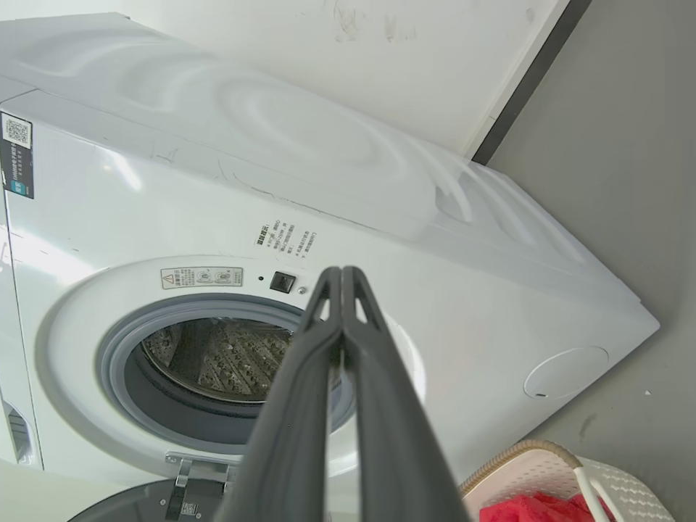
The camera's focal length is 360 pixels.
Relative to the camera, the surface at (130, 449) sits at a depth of 539 mm.
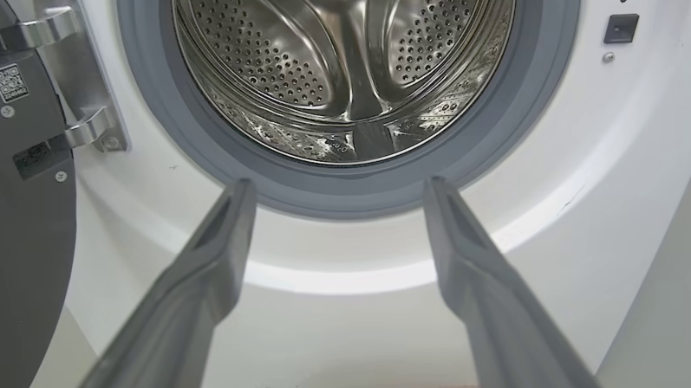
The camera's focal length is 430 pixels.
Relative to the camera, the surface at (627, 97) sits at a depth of 344 mm.
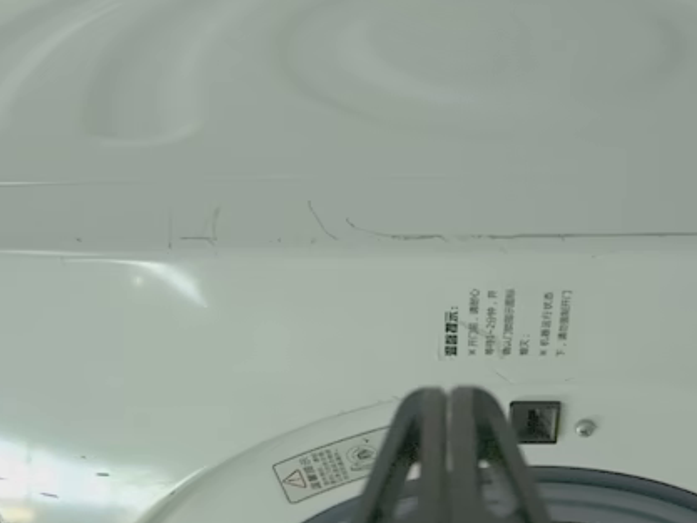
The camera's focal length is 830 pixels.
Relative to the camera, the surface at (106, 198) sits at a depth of 331 mm.
